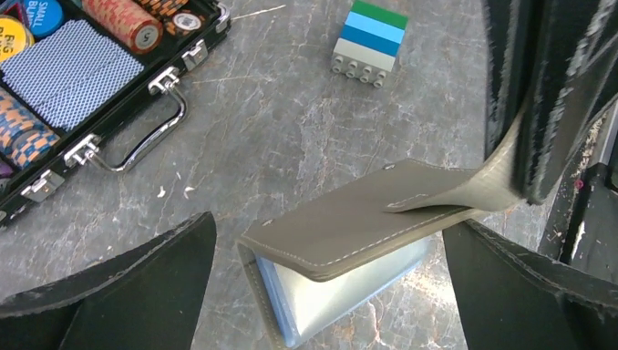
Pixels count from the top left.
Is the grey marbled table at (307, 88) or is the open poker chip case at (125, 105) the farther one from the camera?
the grey marbled table
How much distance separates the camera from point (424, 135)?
about 419 millimetres
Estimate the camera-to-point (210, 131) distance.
about 406 millimetres
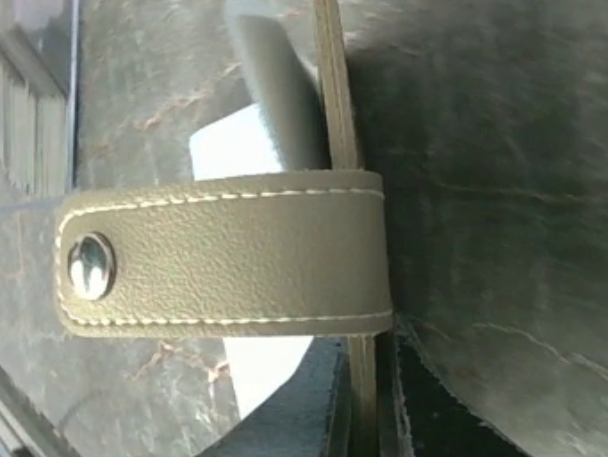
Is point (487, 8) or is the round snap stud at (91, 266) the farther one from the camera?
point (487, 8)
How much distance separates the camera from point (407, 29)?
about 171 millimetres
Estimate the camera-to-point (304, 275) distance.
about 100 millimetres
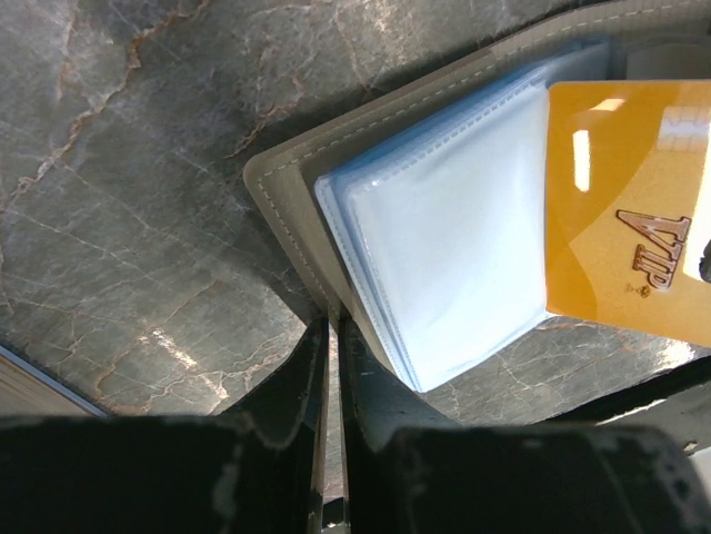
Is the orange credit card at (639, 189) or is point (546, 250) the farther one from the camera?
point (546, 250)
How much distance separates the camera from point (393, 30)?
about 95 millimetres
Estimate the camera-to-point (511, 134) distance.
about 108 millimetres
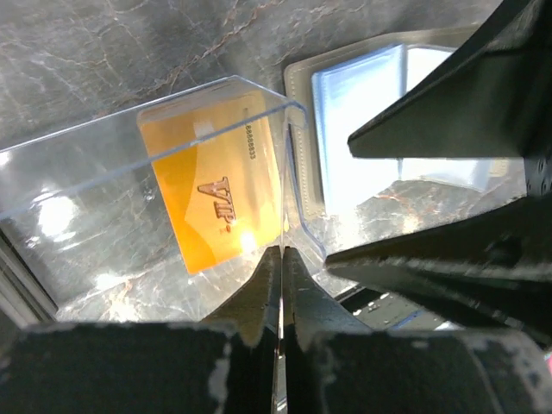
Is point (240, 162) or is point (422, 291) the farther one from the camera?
point (240, 162)
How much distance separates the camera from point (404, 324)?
about 401 millimetres
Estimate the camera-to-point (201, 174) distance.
about 179 millimetres
